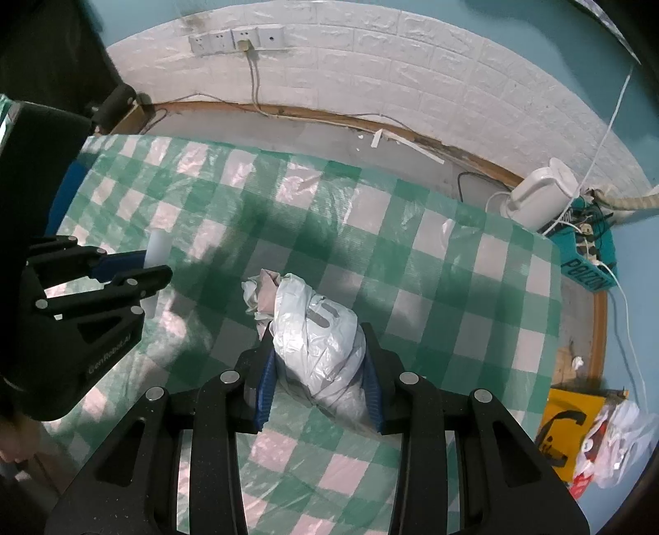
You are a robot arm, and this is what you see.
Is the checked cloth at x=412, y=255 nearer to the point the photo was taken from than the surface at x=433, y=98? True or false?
True

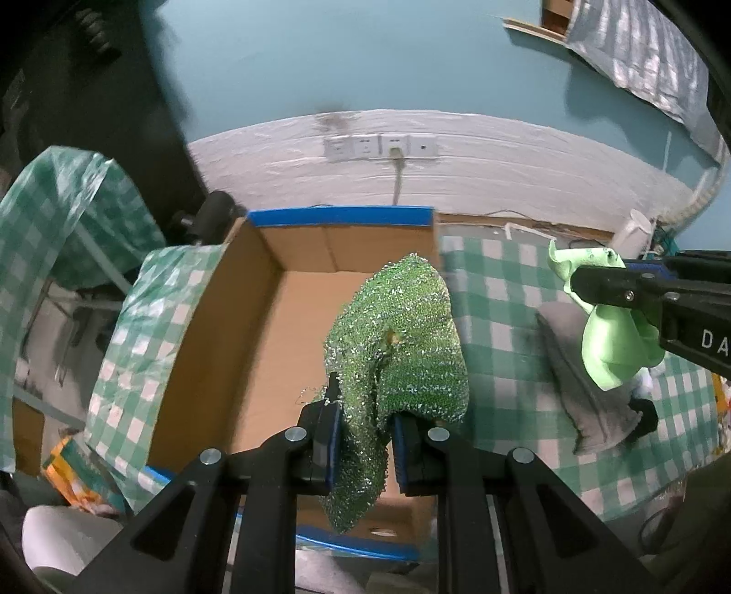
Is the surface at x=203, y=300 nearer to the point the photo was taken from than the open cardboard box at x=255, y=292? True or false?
True

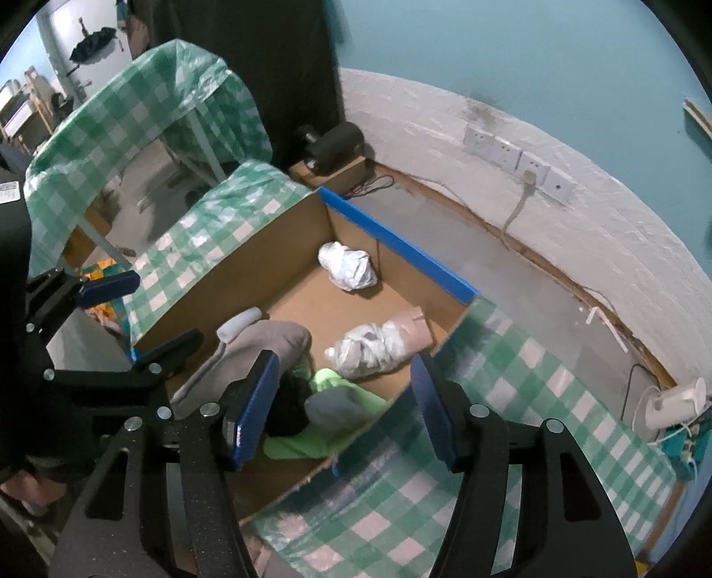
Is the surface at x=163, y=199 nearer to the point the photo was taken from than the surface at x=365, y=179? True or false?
False

